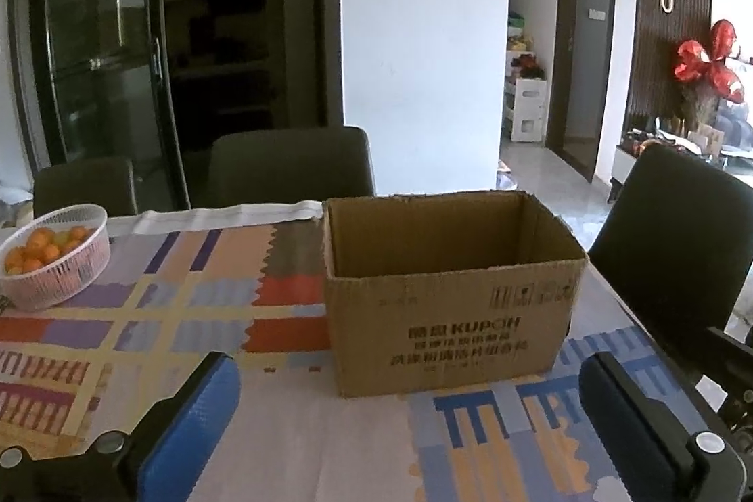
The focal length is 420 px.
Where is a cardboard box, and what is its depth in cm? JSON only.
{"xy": [452, 292], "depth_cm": 33.1}
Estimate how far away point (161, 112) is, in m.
1.43
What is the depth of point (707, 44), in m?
2.01
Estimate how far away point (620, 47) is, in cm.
220.8
